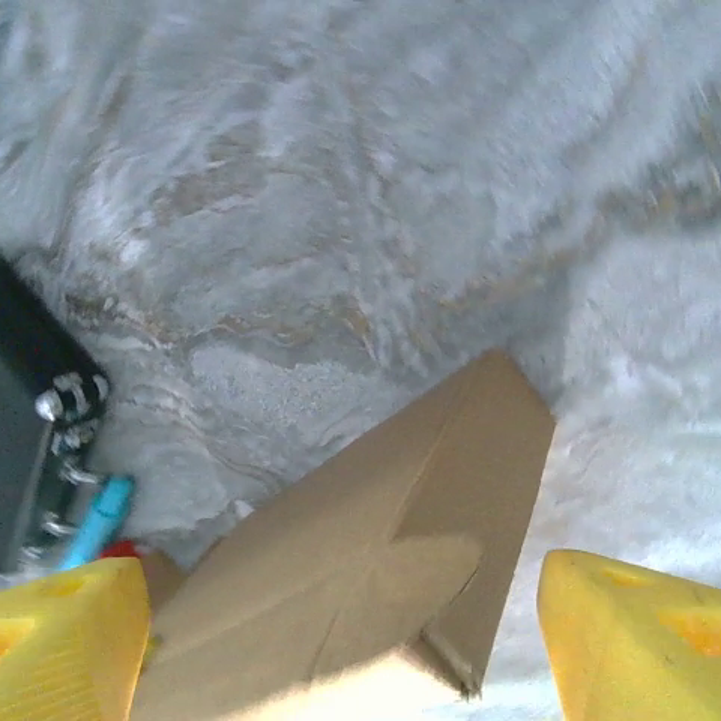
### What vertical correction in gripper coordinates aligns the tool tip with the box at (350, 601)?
Down 70 millimetres

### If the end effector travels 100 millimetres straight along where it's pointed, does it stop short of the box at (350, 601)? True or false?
False

